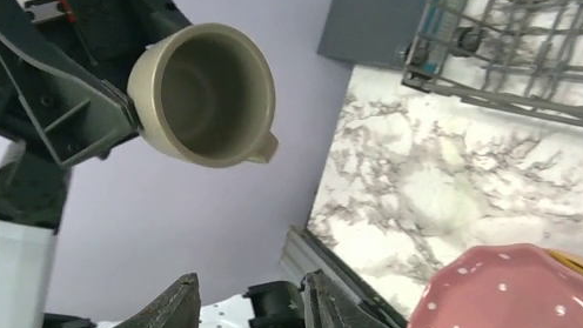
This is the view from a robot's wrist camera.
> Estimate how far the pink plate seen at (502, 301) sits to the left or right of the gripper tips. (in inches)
right: 7.2 in
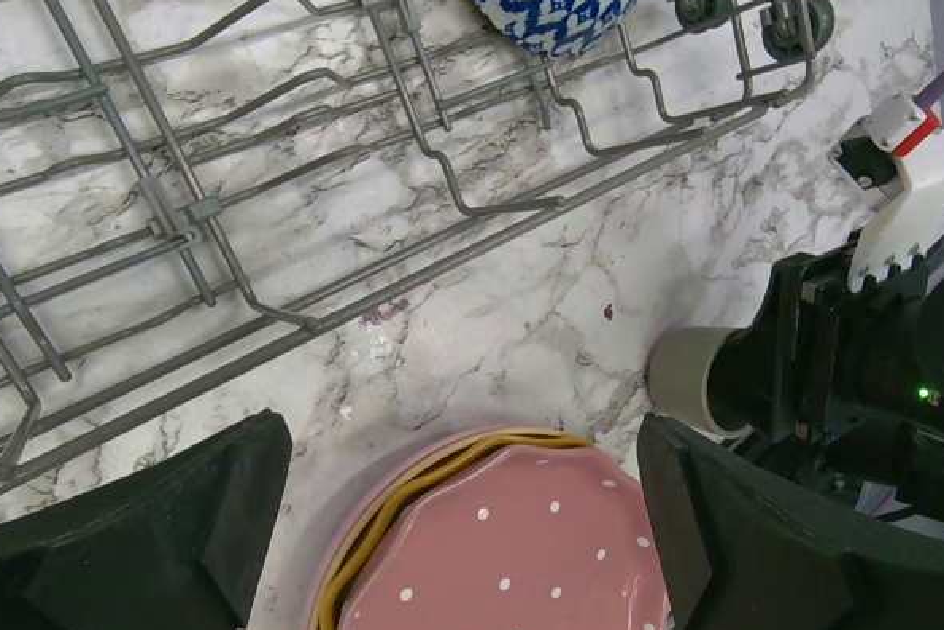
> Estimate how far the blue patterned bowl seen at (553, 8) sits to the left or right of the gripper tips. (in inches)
right: 1.4 in
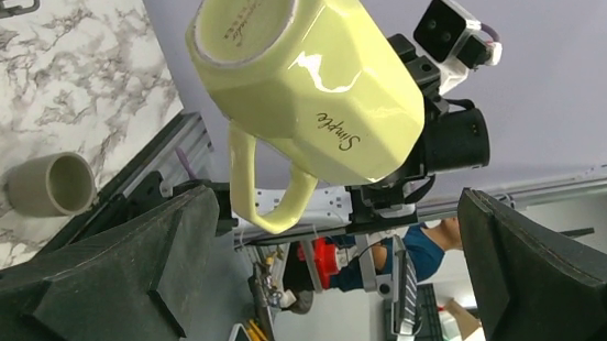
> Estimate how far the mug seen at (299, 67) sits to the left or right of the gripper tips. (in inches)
left: 0.5 in
